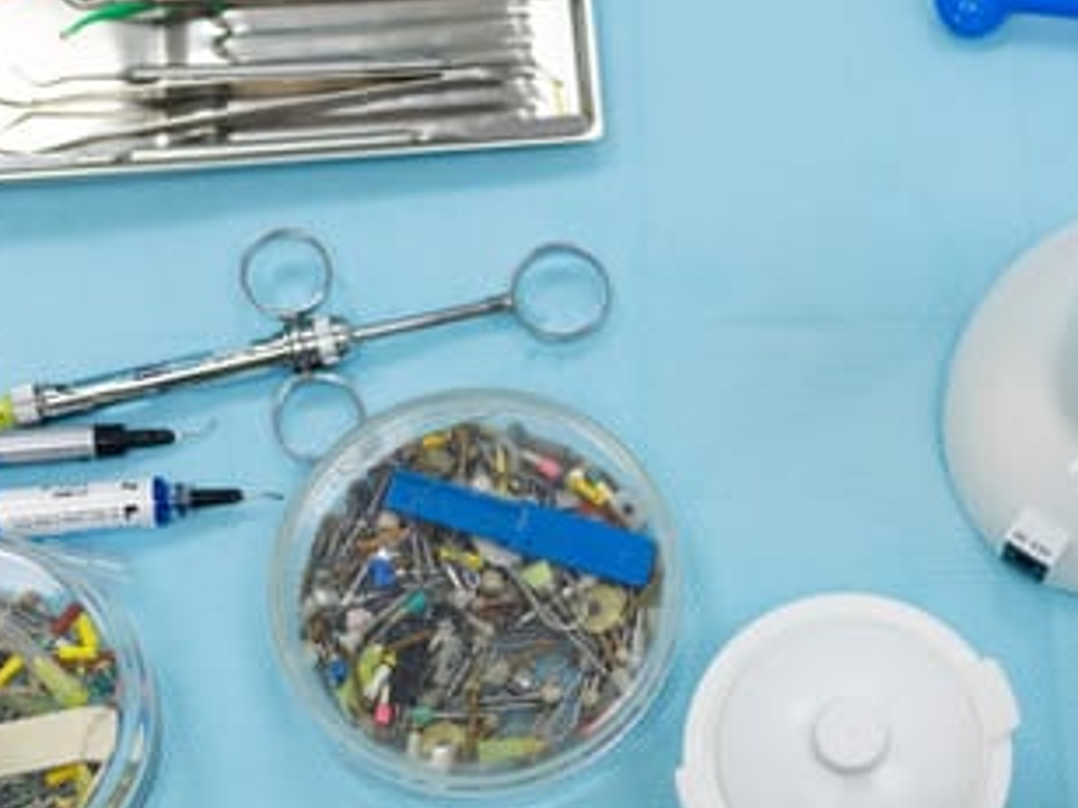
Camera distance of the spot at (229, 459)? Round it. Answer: 0.67 meters
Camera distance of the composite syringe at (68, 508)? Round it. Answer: 0.66 meters
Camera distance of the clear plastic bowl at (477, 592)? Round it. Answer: 0.66 meters
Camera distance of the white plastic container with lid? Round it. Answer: 0.59 meters
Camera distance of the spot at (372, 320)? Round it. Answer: 0.68 meters
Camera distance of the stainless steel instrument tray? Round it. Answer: 0.69 meters
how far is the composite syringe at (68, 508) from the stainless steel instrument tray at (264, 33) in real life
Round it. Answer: 0.14 meters
